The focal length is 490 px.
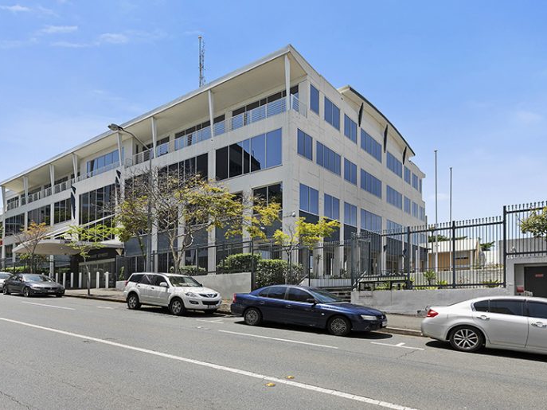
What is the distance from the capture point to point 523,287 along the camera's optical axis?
50.4 ft

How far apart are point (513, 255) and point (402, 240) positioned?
13.6ft

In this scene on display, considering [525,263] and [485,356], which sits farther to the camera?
[525,263]

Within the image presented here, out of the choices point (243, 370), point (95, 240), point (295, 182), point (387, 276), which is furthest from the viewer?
point (95, 240)

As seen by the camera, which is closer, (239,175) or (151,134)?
(239,175)

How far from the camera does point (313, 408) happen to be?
577 centimetres

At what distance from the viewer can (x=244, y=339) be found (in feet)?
37.1

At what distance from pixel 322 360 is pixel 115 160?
119 ft

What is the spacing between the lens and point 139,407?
18.6 ft

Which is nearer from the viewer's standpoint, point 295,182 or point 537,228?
point 537,228

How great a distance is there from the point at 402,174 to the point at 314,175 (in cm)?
2091

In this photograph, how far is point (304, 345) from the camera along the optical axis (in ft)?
35.1

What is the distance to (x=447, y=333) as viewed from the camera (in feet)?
35.5

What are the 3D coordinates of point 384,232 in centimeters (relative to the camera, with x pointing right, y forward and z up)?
(517, 2277, -129)

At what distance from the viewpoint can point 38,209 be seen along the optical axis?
2048 inches

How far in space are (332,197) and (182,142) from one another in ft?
36.0

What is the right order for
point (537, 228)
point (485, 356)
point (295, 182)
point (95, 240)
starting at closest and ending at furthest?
point (485, 356)
point (537, 228)
point (295, 182)
point (95, 240)

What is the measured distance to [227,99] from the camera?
3135 cm

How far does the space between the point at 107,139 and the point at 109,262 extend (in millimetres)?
10430

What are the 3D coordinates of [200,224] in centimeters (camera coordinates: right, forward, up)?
(-397, 2660, -108)

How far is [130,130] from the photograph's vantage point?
37.8 metres

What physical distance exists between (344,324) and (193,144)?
2189 cm

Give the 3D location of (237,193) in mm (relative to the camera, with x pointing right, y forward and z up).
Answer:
(-2097, 28755, 701)
